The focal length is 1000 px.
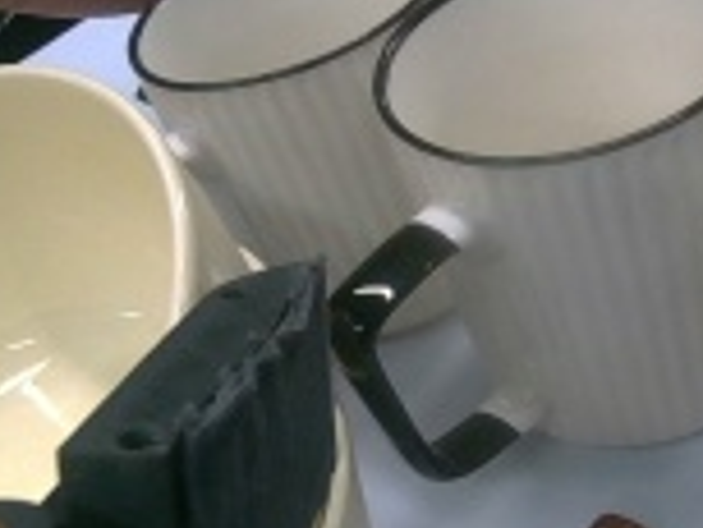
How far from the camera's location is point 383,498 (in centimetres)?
25.9

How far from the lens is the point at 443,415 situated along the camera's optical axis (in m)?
0.272

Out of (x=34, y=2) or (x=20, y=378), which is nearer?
(x=20, y=378)

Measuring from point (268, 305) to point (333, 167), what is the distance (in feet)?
0.531

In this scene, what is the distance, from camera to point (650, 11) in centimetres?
23.5

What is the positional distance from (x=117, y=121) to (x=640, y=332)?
11.1 centimetres

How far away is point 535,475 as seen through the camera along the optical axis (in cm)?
24.7

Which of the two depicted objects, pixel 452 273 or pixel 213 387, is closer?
pixel 213 387

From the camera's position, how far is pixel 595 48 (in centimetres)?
24.7

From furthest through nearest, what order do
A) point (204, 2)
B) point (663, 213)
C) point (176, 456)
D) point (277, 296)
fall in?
point (204, 2) > point (663, 213) > point (277, 296) > point (176, 456)

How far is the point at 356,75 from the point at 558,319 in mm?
77

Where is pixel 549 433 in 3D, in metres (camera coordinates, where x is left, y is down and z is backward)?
(-0.049, 0.042, -0.244)

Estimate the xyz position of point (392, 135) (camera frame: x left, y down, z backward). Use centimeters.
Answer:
(-0.9, -2.6, -20.5)

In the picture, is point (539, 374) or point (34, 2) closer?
point (539, 374)

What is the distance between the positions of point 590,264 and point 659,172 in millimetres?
25

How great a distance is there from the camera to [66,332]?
0.232 metres

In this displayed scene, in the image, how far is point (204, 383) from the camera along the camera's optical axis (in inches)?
3.05

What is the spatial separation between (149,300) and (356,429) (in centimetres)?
8.0

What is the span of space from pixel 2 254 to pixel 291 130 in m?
0.068

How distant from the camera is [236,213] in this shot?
0.273m

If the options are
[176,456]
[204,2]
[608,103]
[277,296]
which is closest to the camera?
[176,456]

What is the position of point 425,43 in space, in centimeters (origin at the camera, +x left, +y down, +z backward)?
(-1.8, -5.2, -23.5)

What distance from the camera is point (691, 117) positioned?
6.90 inches
